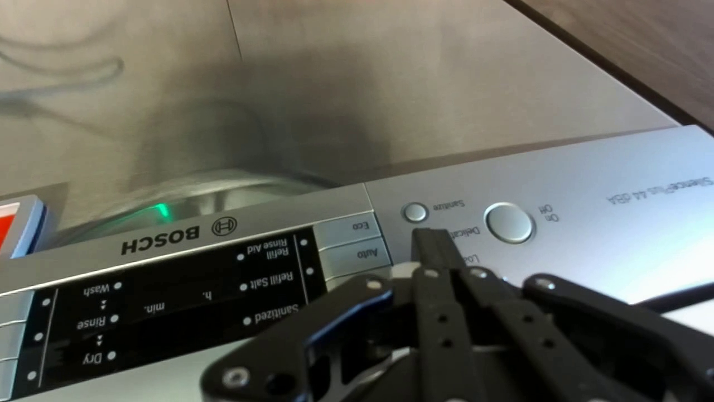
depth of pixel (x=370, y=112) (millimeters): 278
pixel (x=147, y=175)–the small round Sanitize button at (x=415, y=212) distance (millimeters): 165
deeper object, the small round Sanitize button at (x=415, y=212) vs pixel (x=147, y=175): pixel (x=147, y=175)
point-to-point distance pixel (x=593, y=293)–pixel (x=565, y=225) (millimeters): 82
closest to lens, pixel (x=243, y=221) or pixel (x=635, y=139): pixel (x=243, y=221)
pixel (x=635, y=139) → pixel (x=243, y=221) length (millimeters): 219
